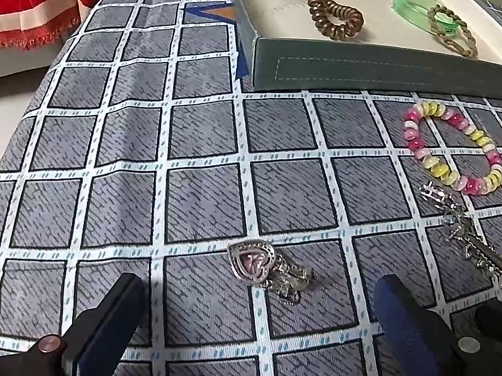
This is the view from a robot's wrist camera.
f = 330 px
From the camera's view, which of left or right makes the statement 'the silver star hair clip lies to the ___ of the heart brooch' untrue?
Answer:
Left.
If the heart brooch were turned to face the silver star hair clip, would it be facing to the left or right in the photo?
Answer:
Right.
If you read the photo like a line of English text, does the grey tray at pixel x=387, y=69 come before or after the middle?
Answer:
After.
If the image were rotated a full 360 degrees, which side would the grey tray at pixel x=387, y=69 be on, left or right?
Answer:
Right.
